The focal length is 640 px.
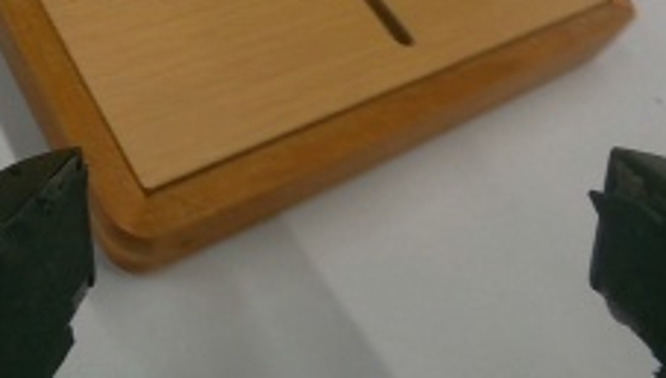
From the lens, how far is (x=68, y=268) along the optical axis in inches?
3.23

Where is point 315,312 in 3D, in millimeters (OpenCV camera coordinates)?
(-4, 27, 145)

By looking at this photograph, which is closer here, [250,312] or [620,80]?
[250,312]

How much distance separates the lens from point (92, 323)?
0.422ft

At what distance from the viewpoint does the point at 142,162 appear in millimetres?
124

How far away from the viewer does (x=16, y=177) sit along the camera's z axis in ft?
0.26

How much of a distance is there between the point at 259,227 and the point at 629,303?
0.08 meters

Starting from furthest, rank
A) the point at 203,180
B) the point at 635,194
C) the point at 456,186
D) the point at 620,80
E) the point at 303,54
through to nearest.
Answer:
the point at 620,80 → the point at 456,186 → the point at 303,54 → the point at 203,180 → the point at 635,194

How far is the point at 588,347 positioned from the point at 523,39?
0.08m

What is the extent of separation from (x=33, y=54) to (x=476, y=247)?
0.11 meters

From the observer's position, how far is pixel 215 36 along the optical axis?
0.14 metres

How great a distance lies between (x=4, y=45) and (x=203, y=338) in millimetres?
79

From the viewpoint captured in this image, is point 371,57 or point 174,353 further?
point 371,57

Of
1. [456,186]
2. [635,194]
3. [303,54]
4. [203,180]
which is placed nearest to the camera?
[635,194]

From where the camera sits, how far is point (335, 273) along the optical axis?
0.494 ft

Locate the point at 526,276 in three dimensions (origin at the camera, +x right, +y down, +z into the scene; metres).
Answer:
(0.048, 0.022, 0.166)

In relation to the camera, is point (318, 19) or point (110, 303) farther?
point (318, 19)

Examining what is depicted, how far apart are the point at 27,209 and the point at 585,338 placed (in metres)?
0.14

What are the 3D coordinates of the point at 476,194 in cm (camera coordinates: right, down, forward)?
(3.8, 0.1, 17.3)

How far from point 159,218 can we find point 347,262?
0.163ft

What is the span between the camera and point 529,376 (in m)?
0.15

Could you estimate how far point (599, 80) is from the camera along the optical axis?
21.0 cm

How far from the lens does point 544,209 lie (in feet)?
0.58
